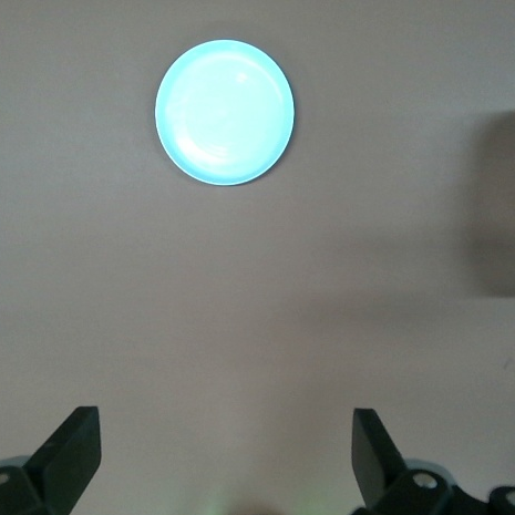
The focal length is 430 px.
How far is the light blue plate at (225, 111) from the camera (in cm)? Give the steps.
Real size ≈ 18.6 cm
Edges: (225, 40), (225, 185)
Size in the image = 185 − 40 = 145 px
Distance = focal length × real size / size in the image = 430 × 18.6 / 145 = 55.2 cm
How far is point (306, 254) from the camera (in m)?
0.616
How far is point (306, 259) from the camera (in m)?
0.617
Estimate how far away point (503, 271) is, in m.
0.610
